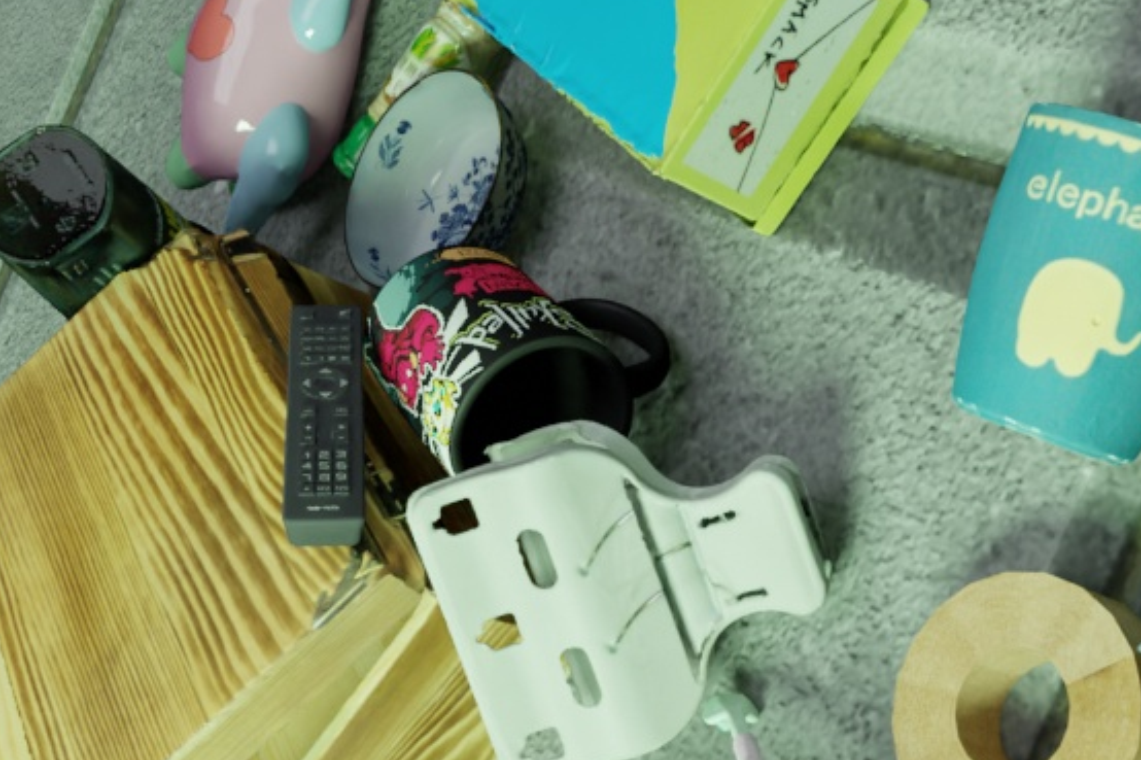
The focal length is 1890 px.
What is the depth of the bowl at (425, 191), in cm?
92.5
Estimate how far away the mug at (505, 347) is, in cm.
80.3
